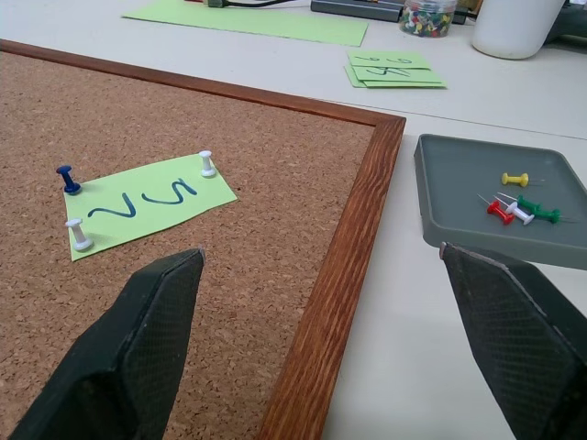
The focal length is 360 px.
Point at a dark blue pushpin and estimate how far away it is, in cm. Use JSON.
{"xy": [68, 179], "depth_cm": 17.6}
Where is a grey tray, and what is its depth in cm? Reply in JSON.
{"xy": [459, 184], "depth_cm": 20.7}
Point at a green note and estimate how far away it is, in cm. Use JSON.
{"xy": [146, 203], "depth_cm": 17.9}
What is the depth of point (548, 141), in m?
0.264
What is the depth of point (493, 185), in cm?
20.9
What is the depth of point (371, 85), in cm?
31.6
